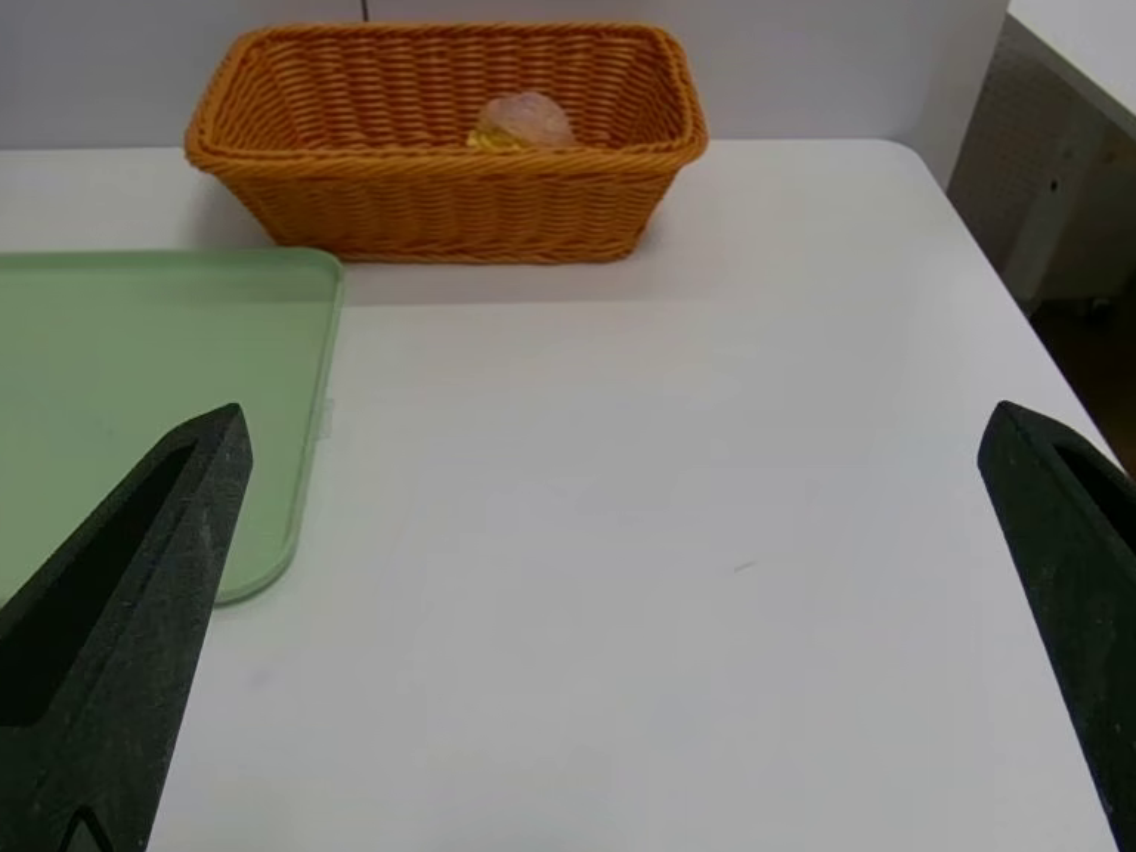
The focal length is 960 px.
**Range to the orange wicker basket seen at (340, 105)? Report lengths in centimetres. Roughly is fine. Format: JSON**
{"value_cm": 67}

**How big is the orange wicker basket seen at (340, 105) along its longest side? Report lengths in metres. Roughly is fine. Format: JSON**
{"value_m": 0.29}

